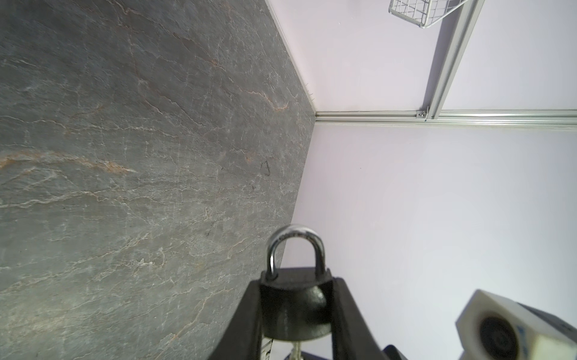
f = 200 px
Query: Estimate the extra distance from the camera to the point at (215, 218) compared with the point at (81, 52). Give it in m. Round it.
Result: 0.18 meters
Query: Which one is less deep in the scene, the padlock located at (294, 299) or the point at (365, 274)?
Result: the padlock located at (294, 299)
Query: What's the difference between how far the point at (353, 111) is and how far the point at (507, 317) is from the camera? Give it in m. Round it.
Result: 0.67 meters
